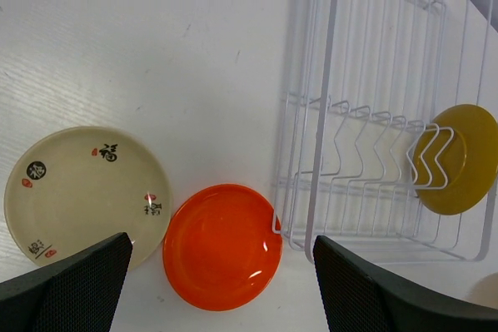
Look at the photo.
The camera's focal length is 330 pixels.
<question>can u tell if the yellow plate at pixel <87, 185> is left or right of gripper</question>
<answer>left</answer>
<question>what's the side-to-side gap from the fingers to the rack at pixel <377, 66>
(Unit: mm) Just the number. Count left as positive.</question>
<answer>-208</answer>
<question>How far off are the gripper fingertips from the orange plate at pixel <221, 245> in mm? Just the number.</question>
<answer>238</answer>
